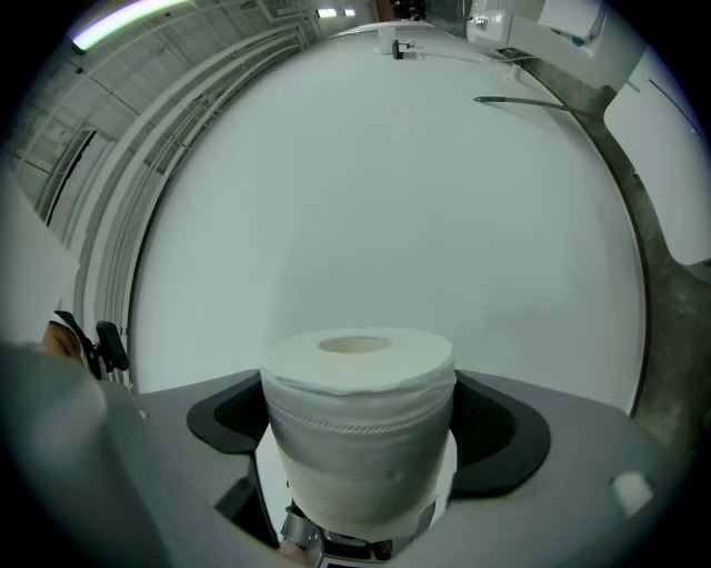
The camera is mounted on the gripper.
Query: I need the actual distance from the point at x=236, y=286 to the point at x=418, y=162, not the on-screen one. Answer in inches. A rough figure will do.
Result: 15 inches
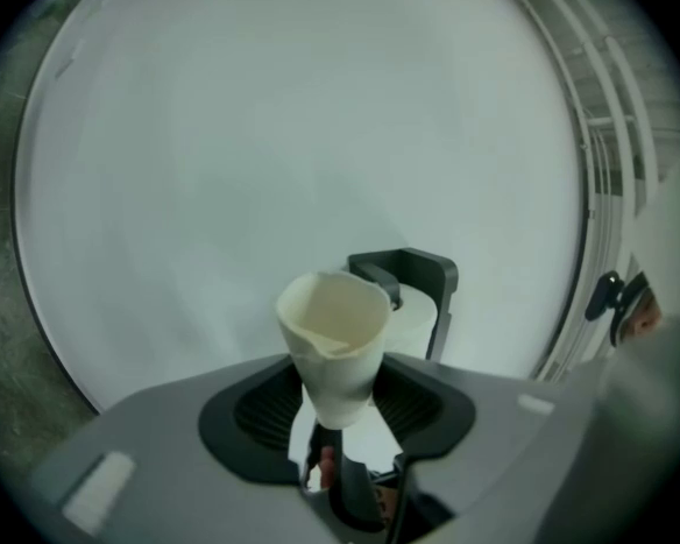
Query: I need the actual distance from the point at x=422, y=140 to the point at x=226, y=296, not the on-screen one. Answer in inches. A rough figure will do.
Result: 14 inches
